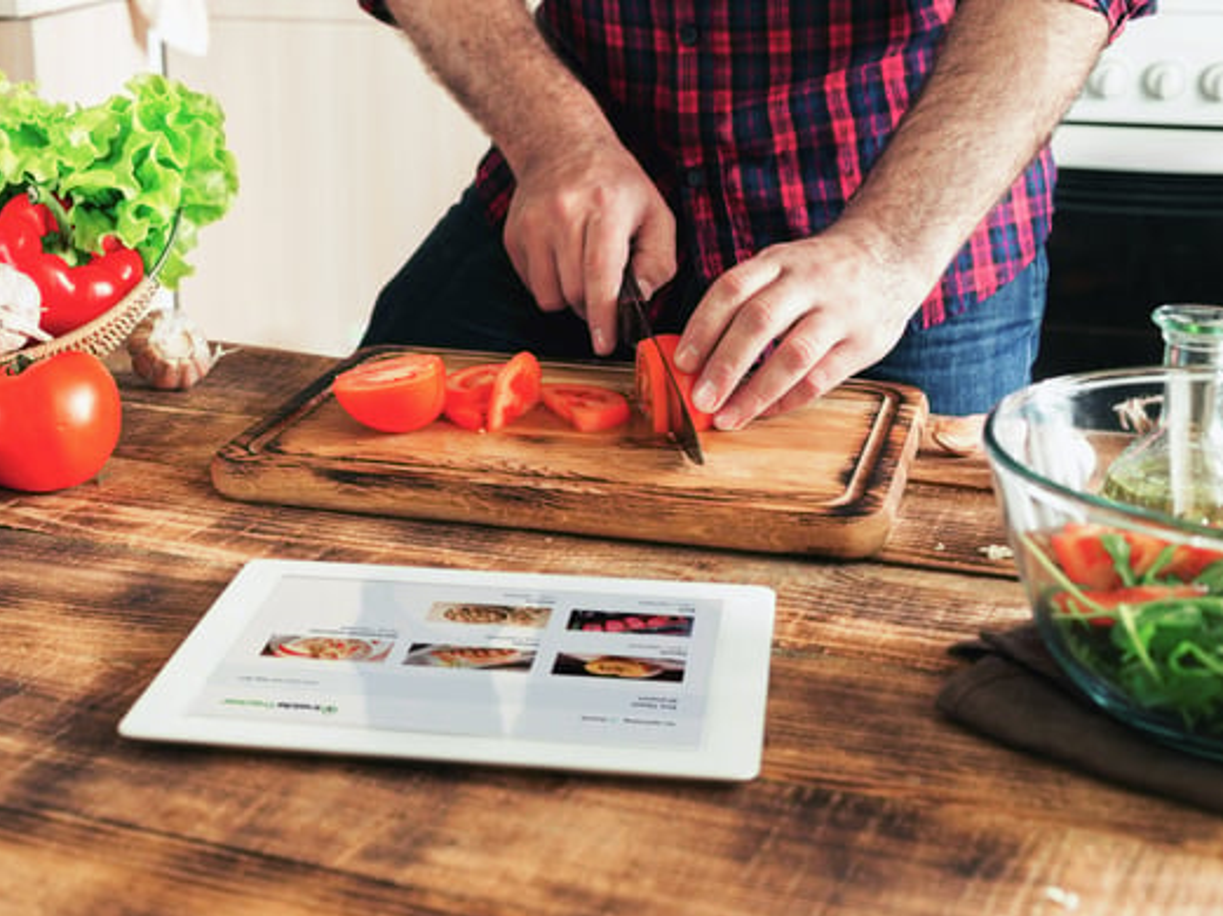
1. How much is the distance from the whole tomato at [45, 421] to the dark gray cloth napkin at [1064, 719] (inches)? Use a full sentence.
Going straight from the whole tomato at [45, 421] to the dark gray cloth napkin at [1064, 719] covers 20 inches.
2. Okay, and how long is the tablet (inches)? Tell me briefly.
Physically, the tablet is about 10 inches in length.
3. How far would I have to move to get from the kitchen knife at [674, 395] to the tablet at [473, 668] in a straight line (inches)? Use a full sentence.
Between the kitchen knife at [674, 395] and the tablet at [473, 668], the distance is 11 inches.
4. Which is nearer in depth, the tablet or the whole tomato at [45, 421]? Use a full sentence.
Between the tablet and the whole tomato at [45, 421], the one closer to the camera is the tablet.
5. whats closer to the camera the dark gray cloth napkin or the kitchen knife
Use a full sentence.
Of the dark gray cloth napkin and the kitchen knife, the shallower in depth is the dark gray cloth napkin.
